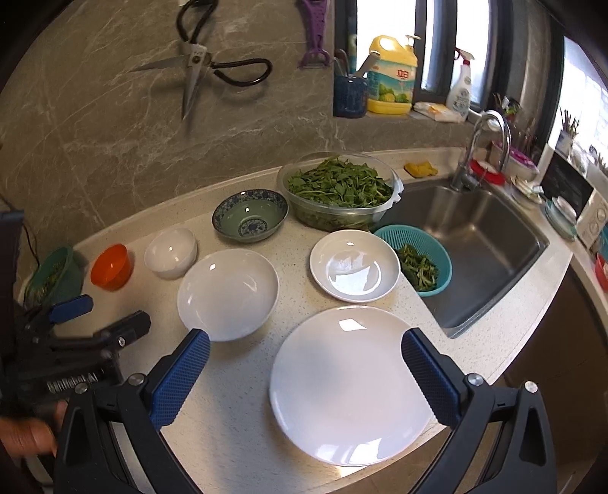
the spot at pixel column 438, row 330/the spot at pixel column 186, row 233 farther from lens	The spot at pixel column 186, row 233
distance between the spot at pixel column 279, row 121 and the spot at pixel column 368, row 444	59.8cm
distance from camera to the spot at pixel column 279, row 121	44.5cm
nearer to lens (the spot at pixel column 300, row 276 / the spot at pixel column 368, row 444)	The spot at pixel column 368, row 444
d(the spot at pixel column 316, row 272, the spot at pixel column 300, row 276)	3.3cm
